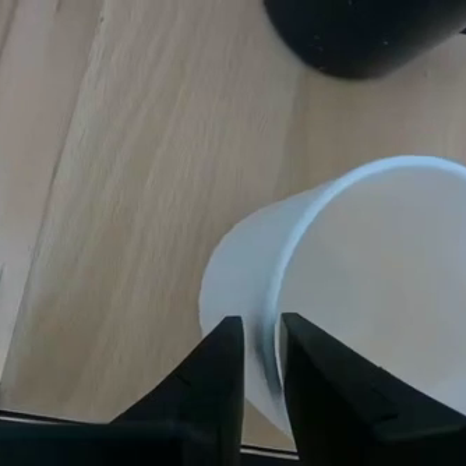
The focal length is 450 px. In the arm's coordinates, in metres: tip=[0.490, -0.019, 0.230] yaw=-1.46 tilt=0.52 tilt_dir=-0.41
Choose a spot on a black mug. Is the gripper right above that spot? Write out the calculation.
Black mug: pixel (355, 36)
Spot straight below the gripper: (191, 320)
Offset right in the picture ~ 0.056 m
Offset up in the picture ~ 0.108 m
Picture right, in the arm's axes = (cos(yaw), sin(yaw)) = (cos(-1.46), sin(-1.46)) = (0.111, -0.994)
Picture up, in the arm's axes = (-sin(yaw), cos(yaw)) = (0.994, 0.111)
Move = offset right * picture right + offset up * picture up = 0.056 * (0.111, -0.994) + 0.108 * (0.994, 0.111) = (0.114, -0.044) m
Target = tip + move = (0.490, -0.019) + (0.114, -0.044) = (0.604, -0.063) m
Distance to move = sqrt(0.114**2 + (-0.044)**2) = 0.122 m
Lined up (within 0.02 m)? 0.122 >= 0.02, so no
